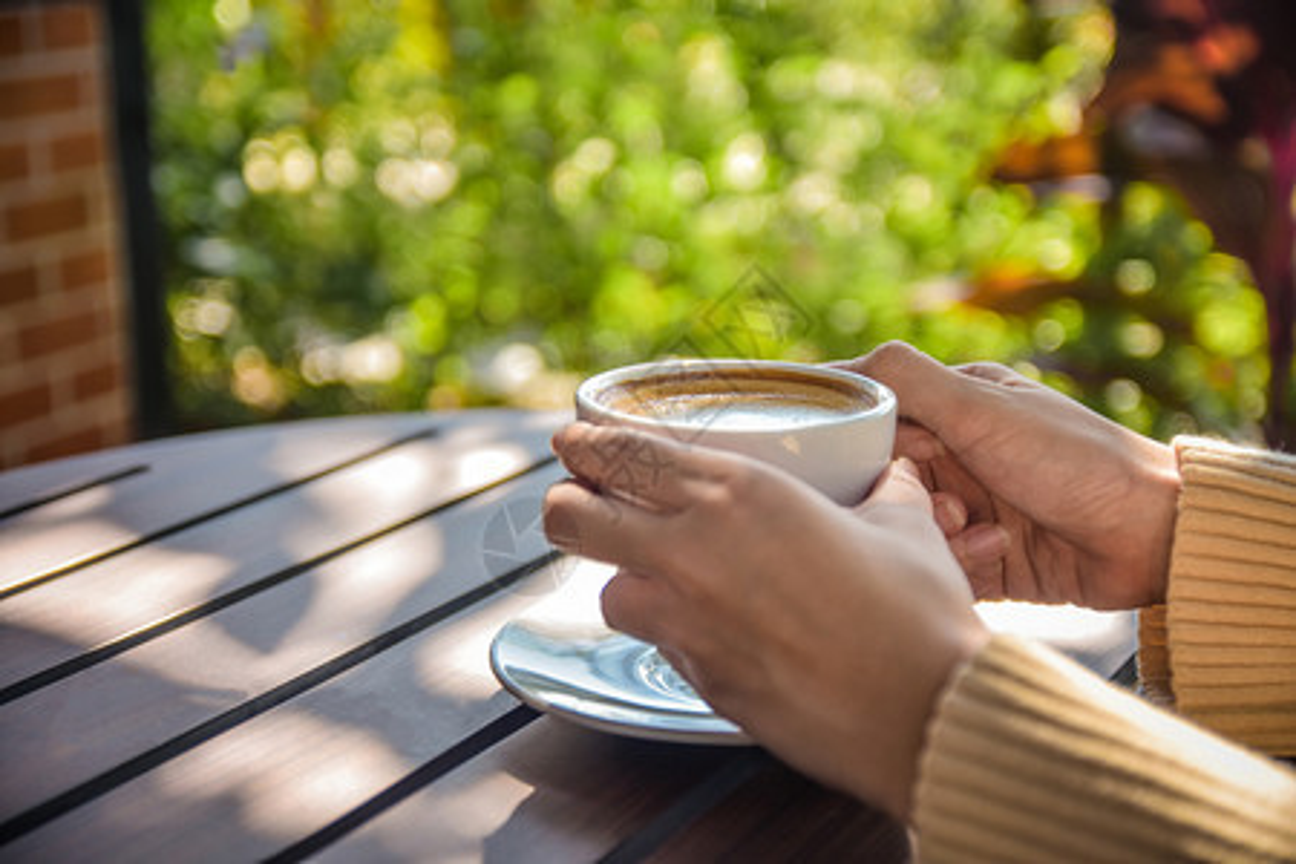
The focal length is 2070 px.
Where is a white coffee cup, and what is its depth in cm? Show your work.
Location: (758, 416)
Edges: (583, 384), (894, 439)
Apparent size = √((894 − 583)² + (439 − 384)²) = 316 px
Real size ≈ 8.3 cm
Depth = focal length × real size / apparent size = 2070 × 8.3 / 316 = 54.4 cm
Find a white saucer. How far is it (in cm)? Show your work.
Location: (663, 704)
Edges: (496, 669), (1130, 640)
Apparent size = √((1130 − 496)² + (669 − 640)²) = 635 px
Real size ≈ 16.4 cm
Depth = focal length × real size / apparent size = 2070 × 16.4 / 635 = 53.5 cm
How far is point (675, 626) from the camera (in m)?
0.47
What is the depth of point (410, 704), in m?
0.53
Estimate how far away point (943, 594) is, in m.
0.46
